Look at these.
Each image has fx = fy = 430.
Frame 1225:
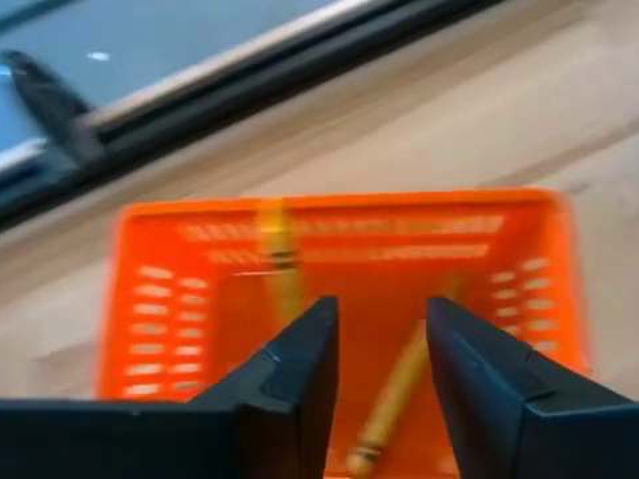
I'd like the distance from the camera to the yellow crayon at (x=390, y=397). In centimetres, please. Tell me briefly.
The yellow crayon at (x=390, y=397) sits 16.9 cm from the camera.
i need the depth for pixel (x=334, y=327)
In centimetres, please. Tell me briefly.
Pixel (x=334, y=327) has a depth from the camera of 8.7 cm.
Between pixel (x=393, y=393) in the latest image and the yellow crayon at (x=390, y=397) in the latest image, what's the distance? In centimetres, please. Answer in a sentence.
The Euclidean distance from pixel (x=393, y=393) in the latest image to the yellow crayon at (x=390, y=397) in the latest image measures 0.2 cm.
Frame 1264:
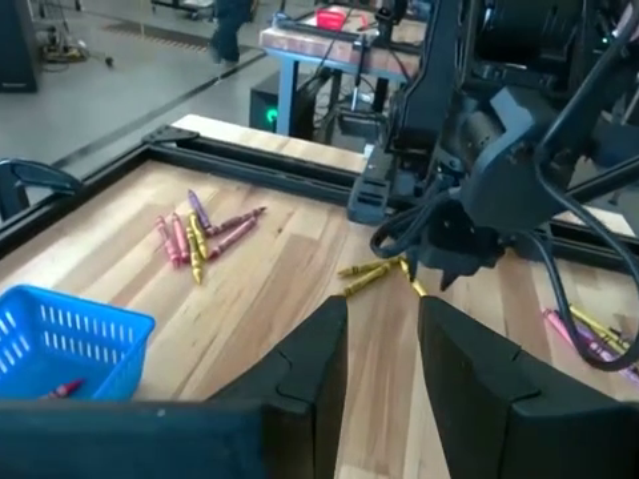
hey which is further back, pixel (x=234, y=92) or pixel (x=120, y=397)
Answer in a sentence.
Seen from the camera, of pixel (x=234, y=92) and pixel (x=120, y=397) the further one is pixel (x=234, y=92).
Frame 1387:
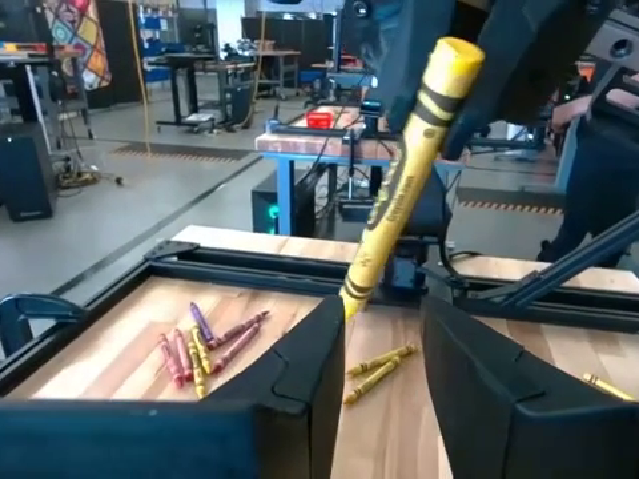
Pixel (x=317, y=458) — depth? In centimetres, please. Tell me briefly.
The distance from the camera to pixel (x=317, y=458) is 6.3 cm.
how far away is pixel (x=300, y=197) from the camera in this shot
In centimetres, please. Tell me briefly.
From the lens, pixel (x=300, y=197) is about 191.1 cm away.
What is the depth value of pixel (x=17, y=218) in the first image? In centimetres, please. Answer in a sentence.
The camera is separated from pixel (x=17, y=218) in the first image by 22.2 cm.
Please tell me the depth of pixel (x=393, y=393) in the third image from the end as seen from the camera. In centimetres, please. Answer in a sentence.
Pixel (x=393, y=393) in the third image from the end sits 17.0 cm from the camera.
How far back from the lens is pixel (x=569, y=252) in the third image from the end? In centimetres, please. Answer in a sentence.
Pixel (x=569, y=252) in the third image from the end has a depth from the camera of 12.8 cm.
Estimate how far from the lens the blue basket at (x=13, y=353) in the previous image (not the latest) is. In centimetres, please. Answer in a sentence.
From the lens, the blue basket at (x=13, y=353) in the previous image (not the latest) is about 33.2 cm away.
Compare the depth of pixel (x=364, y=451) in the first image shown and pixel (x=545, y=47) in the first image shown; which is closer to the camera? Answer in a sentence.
Depth-wise, of pixel (x=364, y=451) in the first image shown and pixel (x=545, y=47) in the first image shown, the nearer is pixel (x=364, y=451) in the first image shown.
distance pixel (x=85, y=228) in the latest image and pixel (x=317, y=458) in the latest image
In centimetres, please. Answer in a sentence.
Pixel (x=85, y=228) in the latest image and pixel (x=317, y=458) in the latest image sit about 332.6 cm from each other.
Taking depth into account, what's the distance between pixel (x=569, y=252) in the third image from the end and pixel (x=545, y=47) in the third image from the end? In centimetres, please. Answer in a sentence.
Pixel (x=569, y=252) in the third image from the end and pixel (x=545, y=47) in the third image from the end sit about 13.6 cm from each other.
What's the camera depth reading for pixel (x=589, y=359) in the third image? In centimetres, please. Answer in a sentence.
From the lens, pixel (x=589, y=359) in the third image is about 46.8 cm away.
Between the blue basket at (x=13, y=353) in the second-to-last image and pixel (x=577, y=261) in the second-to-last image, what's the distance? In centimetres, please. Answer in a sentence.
A straight line from the blue basket at (x=13, y=353) in the second-to-last image to pixel (x=577, y=261) in the second-to-last image would be 60.7 cm long.
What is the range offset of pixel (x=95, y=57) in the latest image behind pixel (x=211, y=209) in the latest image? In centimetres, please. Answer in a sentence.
The difference in camera distance, pixel (x=95, y=57) in the latest image minus pixel (x=211, y=209) in the latest image, is 203.3 cm.
